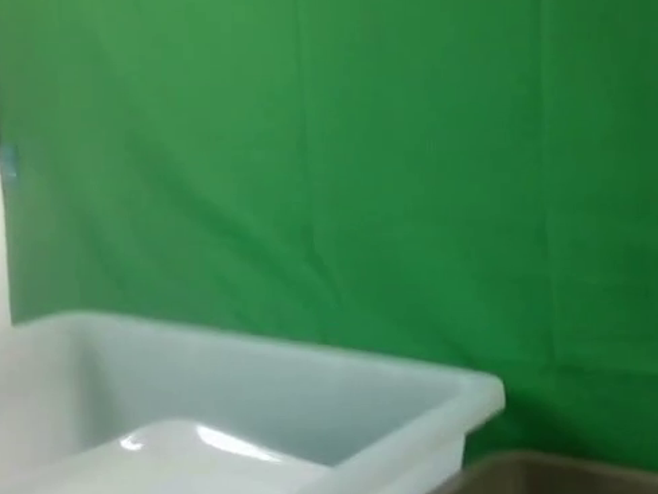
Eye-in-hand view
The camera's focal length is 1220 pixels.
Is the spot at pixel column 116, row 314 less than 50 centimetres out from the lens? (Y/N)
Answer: N
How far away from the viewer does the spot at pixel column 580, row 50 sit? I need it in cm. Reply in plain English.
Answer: I'd say 73.5 centimetres.
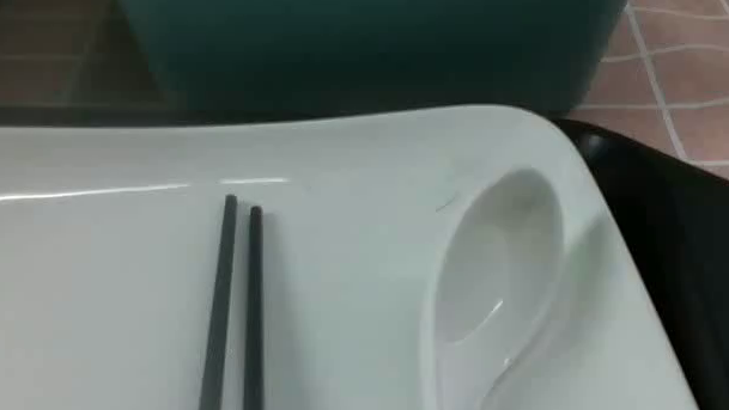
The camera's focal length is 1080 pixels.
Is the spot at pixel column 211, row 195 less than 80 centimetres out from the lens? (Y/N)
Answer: Y
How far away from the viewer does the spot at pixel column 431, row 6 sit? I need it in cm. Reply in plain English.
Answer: I'd say 38.4 centimetres.
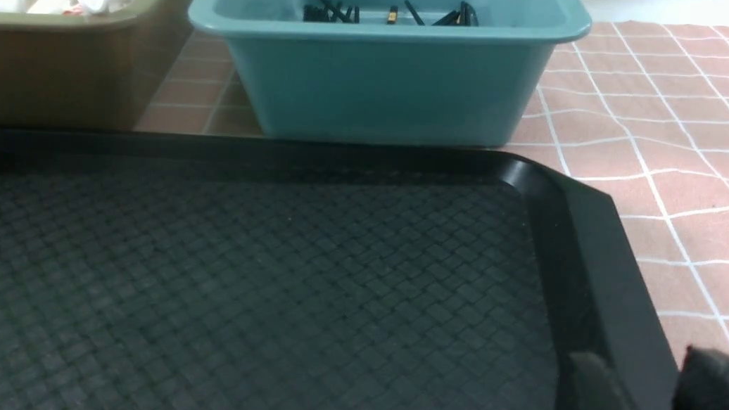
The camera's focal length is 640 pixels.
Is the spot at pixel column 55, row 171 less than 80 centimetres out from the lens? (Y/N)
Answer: Y
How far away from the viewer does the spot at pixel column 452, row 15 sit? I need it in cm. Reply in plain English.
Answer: I'd say 59.2 centimetres.
